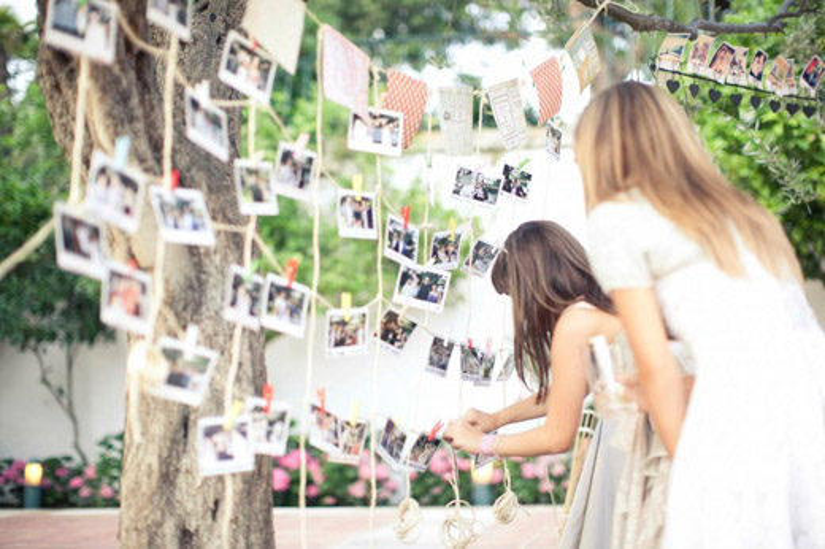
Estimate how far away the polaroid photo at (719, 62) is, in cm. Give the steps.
Endpoints: (728, 43), (714, 79)
Real size ≈ 12.5 cm
Apparent size = √((728 - 714)² + (79 - 43)²) = 39 px
Focal length ≈ 950 px
Depth = focal length · real size / apparent size = 950 · 12.5 / 39 = 304.5 cm
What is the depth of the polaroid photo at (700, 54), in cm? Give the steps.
Endpoints: (706, 35), (692, 72)
Real size ≈ 13.0 cm
Apparent size = √((706 - 692)² + (72 - 35)²) = 40 px
Depth = focal length · real size / apparent size = 950 · 13.0 / 40 = 308.8 cm
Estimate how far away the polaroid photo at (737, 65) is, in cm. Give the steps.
Endpoints: (739, 46), (735, 84)
Real size ≈ 12.9 cm
Apparent size = √((739 - 735)² + (84 - 46)²) = 38 px
Depth = focal length · real size / apparent size = 950 · 12.9 / 38 = 322.5 cm
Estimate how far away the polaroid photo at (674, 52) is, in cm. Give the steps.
Endpoints: (677, 33), (666, 70)
Real size ≈ 12.5 cm
Apparent size = √((677 - 666)² + (70 - 33)²) = 39 px
Depth = focal length · real size / apparent size = 950 · 12.5 / 39 = 304.5 cm
